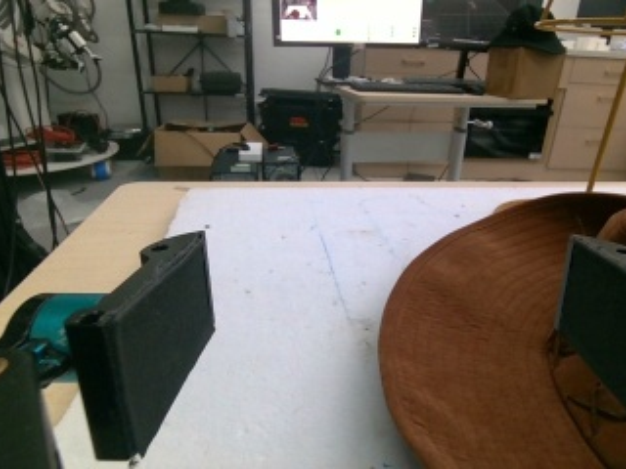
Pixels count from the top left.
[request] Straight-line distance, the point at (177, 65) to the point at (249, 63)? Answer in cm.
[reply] 59 cm.
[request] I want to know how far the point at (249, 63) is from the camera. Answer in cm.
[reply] 287 cm.
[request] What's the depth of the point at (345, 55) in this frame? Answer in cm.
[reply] 180 cm.
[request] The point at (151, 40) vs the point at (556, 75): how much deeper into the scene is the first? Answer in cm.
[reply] 142 cm.
